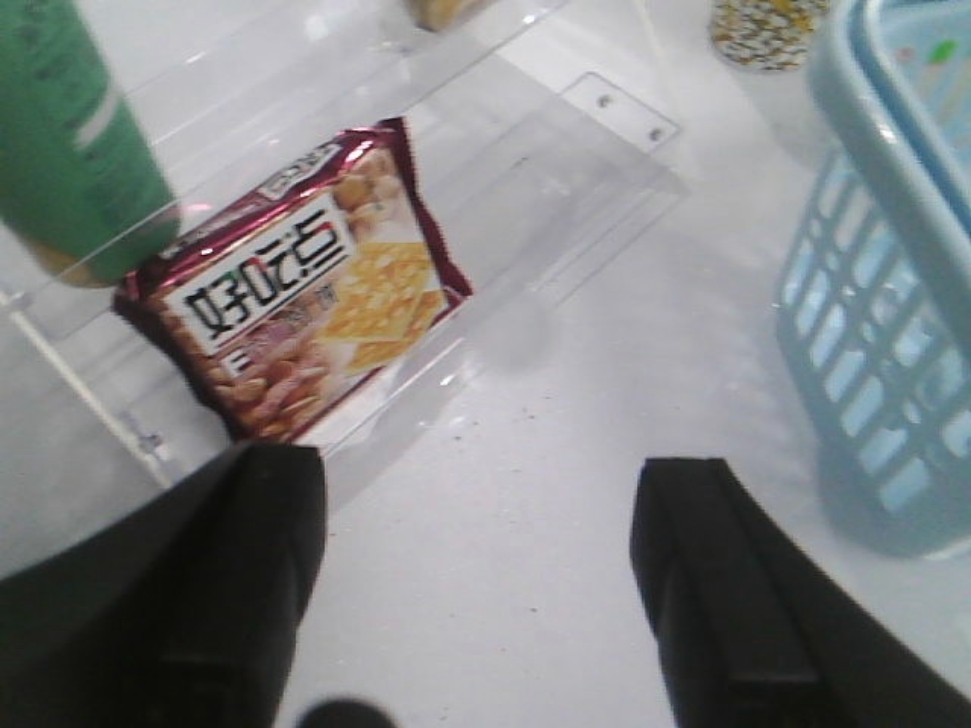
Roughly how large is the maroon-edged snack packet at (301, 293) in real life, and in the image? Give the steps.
True span: about 13.7 cm
Edges: (186, 374), (425, 207)
Span in the image = sqrt((425 - 186)^2 + (374 - 207)^2) = 292 px
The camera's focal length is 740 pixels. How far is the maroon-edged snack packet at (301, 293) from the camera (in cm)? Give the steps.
Depth = focal length * true span / span in the image = 740 * 13.7 / 292 = 34.7 cm
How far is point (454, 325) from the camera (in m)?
0.430
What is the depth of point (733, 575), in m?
0.086
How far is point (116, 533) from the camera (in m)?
0.085
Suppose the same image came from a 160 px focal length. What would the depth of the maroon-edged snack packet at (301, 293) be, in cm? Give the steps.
Depth = focal length * true span / span in the image = 160 * 13.7 / 292 = 7.5 cm
